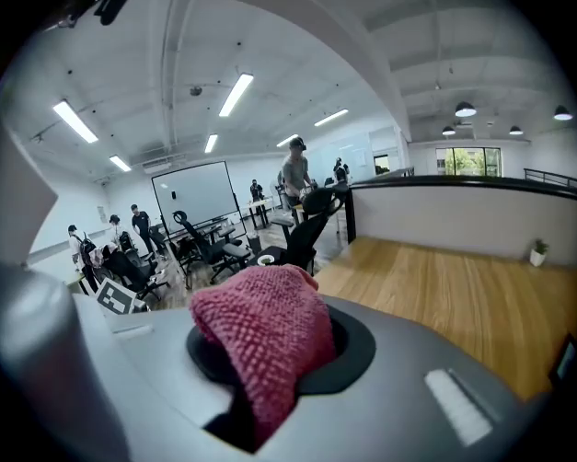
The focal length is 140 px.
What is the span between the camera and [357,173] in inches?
180.92

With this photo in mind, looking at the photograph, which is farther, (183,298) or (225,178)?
(225,178)

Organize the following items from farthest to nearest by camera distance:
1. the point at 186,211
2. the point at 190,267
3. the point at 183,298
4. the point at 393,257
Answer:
the point at 190,267 > the point at 186,211 > the point at 183,298 > the point at 393,257

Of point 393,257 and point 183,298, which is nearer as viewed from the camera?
point 393,257

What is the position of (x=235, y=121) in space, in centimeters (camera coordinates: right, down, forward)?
(-179.1, -365.9, 376.0)

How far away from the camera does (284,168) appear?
183.1 cm

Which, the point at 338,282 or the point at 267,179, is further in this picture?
the point at 267,179

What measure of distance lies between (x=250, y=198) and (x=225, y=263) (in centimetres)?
409.7

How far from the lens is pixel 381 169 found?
4.330m

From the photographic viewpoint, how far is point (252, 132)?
4957 millimetres

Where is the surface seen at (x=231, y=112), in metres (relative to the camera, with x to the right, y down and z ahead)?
(-1.692, -3.506, 3.181)

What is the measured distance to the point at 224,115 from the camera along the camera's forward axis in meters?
2.166

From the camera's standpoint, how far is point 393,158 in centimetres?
388.2

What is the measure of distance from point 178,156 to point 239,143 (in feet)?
7.863

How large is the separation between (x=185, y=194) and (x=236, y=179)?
12.428ft

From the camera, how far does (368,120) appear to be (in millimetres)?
3497

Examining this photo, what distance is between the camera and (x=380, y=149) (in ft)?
12.991

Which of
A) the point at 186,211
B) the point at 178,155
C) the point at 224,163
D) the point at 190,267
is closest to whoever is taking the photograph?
the point at 186,211

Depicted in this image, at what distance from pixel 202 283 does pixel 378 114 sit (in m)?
6.342

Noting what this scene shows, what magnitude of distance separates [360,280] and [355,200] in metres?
0.392

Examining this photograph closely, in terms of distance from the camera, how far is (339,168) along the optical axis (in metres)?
3.767

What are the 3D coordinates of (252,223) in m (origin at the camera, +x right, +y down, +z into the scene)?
(-1.243, -0.269, 4.720)

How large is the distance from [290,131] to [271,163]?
1.665 m
